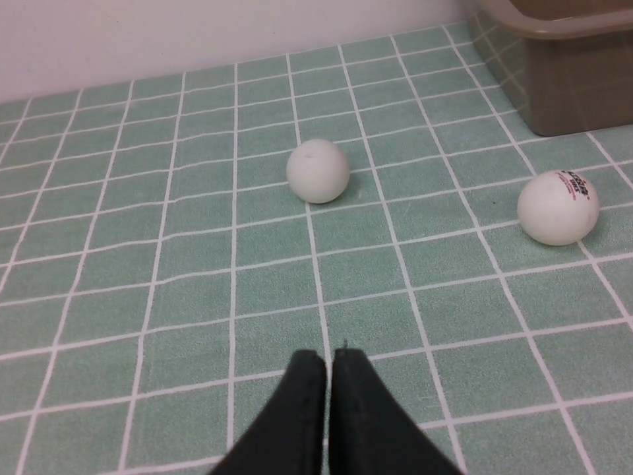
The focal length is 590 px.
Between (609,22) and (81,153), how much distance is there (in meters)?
0.380

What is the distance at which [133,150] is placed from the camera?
1.538 ft

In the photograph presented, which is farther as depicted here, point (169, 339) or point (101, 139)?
point (101, 139)

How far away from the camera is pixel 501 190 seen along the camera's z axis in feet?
1.214

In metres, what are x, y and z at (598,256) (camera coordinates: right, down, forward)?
(0.150, 0.010, 0.320)

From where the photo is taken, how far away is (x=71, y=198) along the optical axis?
1.406 ft

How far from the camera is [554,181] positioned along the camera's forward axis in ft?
1.025

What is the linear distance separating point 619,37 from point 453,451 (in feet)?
0.817

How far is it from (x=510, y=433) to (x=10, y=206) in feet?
1.206

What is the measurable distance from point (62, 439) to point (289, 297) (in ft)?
0.423

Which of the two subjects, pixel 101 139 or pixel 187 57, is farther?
pixel 187 57

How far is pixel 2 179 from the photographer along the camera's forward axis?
462 millimetres

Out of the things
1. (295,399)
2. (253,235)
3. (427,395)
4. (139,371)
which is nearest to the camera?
(295,399)

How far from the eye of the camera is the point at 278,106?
489mm

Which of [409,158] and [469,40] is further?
[469,40]

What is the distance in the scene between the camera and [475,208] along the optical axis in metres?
0.360

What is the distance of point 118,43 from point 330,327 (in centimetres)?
38.0

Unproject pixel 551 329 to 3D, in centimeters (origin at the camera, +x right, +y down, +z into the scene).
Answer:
(11.3, 4.4, 28.6)

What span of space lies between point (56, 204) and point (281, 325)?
214mm

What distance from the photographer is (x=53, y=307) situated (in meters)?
0.345

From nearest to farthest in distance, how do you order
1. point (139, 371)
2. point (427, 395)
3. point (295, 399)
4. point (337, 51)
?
1. point (295, 399)
2. point (427, 395)
3. point (139, 371)
4. point (337, 51)

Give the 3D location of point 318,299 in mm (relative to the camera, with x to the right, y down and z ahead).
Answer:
(1, 33, 320)

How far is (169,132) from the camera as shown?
48.3 cm
